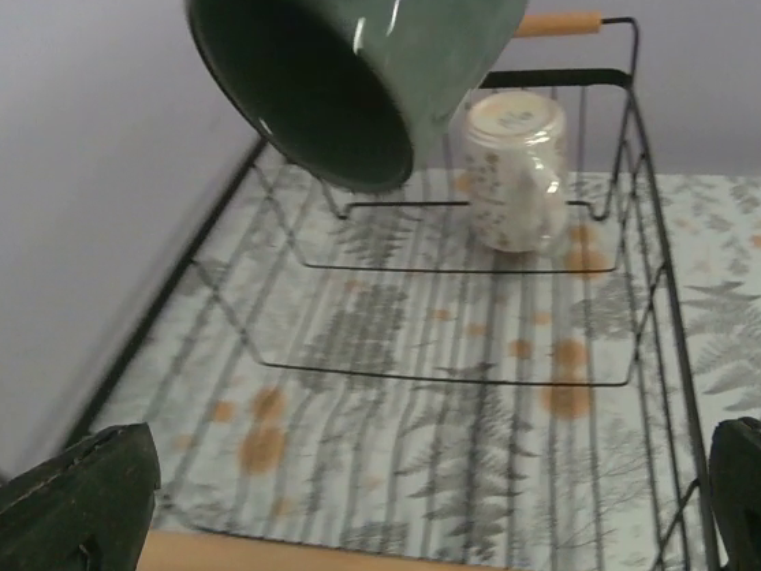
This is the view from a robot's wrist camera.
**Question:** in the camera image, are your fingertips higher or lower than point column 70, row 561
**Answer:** Higher.

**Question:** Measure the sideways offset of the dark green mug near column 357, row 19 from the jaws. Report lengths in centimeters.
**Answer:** Left: 1.9 cm.

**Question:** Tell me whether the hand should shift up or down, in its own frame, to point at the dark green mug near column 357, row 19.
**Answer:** Up.

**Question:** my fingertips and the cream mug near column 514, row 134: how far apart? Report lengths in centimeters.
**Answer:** ~40.5 cm.

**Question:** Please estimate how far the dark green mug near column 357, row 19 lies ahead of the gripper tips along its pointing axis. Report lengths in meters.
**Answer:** ~0.091 m.

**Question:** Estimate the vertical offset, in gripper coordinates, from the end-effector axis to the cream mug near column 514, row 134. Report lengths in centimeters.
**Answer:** Down: 5.0 cm.

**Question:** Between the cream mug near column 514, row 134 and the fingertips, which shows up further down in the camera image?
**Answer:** The fingertips.

